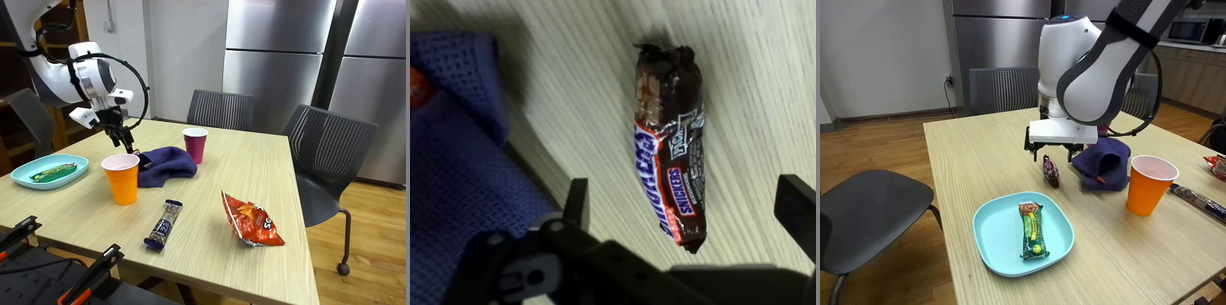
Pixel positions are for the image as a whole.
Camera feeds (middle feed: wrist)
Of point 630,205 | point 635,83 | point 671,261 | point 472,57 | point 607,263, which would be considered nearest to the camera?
point 607,263

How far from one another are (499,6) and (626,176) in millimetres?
118

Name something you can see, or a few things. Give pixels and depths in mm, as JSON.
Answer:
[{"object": "folded purple cloth", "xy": [438, 174], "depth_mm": 170}]

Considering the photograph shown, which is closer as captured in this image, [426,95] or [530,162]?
[426,95]

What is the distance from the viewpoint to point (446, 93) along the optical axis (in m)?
0.162

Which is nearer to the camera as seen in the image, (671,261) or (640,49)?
(640,49)

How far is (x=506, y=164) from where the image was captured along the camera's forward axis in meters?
0.188

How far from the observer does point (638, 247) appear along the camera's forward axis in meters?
0.256

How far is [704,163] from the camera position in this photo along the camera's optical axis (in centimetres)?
21.4

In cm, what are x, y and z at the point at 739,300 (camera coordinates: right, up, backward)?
(3.0, -3.5, -8.1)

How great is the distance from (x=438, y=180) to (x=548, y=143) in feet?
0.206

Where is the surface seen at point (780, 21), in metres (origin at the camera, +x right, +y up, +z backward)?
(0.081, 0.063, -0.167)

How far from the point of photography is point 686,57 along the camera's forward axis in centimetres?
15.1

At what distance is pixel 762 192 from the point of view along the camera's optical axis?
0.226m

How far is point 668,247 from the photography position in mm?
255

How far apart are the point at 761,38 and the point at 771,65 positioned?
0.016m

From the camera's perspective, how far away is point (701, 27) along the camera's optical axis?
170mm

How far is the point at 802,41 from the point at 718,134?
6.4 centimetres
